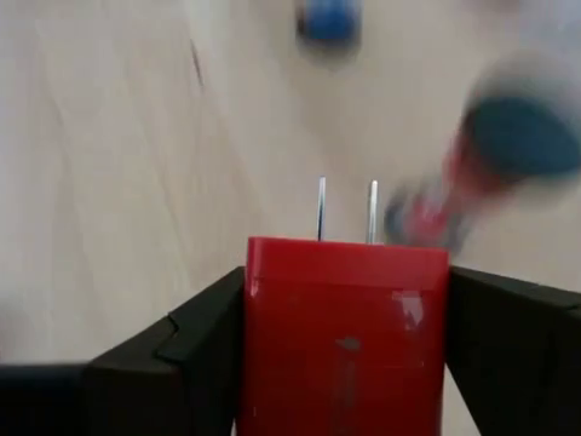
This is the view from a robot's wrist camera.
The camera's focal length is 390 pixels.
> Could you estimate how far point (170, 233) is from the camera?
0.217 m.
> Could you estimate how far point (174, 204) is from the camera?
0.223 m.
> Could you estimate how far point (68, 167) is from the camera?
0.227 m.
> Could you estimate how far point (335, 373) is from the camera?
0.081 m.
